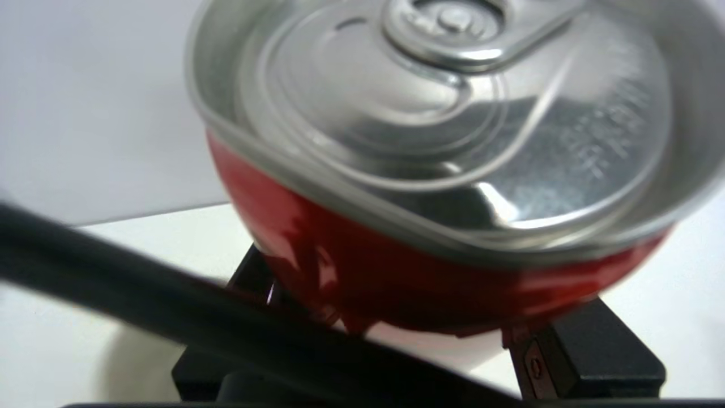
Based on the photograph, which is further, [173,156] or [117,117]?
[173,156]

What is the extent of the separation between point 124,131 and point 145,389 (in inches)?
9.18

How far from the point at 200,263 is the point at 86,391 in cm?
13.6

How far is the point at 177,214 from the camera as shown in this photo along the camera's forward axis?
0.43 metres

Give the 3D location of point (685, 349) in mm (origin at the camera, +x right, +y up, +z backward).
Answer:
(262, -119, -291)

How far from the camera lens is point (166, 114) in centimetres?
34.3

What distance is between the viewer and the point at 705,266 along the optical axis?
0.34 metres

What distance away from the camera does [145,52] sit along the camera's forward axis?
301mm

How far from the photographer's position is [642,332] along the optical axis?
0.992ft

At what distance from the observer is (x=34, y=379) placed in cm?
30.5

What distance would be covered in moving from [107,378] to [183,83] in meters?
0.26

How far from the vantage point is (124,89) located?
1.053 feet

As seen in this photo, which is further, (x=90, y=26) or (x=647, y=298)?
(x=647, y=298)

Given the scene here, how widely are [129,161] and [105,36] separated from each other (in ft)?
0.42

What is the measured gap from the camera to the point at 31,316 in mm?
347

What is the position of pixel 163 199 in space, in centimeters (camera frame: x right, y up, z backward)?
(-22.3, 0.2, -41.4)

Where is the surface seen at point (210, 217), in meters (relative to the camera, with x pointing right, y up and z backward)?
(-0.172, -0.019, -0.423)

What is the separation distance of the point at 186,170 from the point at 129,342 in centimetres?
17.4

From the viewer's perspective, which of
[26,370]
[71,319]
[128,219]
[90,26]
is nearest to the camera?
[90,26]

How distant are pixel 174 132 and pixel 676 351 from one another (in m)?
0.48

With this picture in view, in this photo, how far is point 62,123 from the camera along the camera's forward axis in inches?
13.16

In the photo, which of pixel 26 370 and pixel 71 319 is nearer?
pixel 26 370

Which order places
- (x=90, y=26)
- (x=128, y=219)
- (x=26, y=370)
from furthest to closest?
(x=128, y=219), (x=26, y=370), (x=90, y=26)
